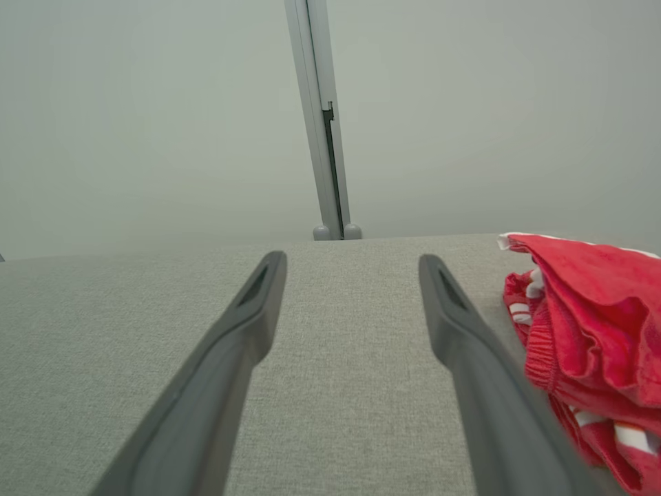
From where the picture was taken, the garment near 641,344 is about 14.3 cm away.
The camera's distance to pixel 126,257 comes out to 52.2 cm.
Ranking pixel 329,137 and pixel 296,279 by depth, the farther comes out as pixel 329,137.
Of pixel 116,390 and pixel 512,172, the camera is closer to pixel 116,390.
Seen from the camera, pixel 635,295 lies at a depth of 15.9 cm.
